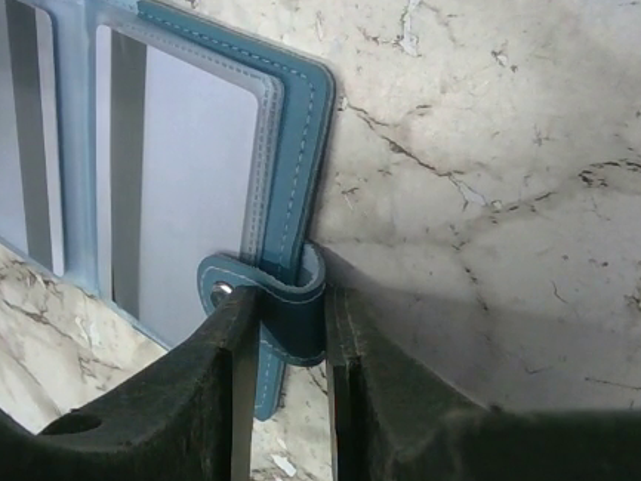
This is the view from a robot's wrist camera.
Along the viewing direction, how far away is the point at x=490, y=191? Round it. Looks like 5 inches.
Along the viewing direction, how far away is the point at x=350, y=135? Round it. Looks like 5 inches.
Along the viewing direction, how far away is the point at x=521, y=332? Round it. Looks like 5 inches.
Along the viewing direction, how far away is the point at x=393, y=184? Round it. Looks like 5 inches.
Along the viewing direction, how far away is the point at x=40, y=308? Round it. Looks like 10 inches.
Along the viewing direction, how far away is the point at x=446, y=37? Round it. Looks like 5 inches.
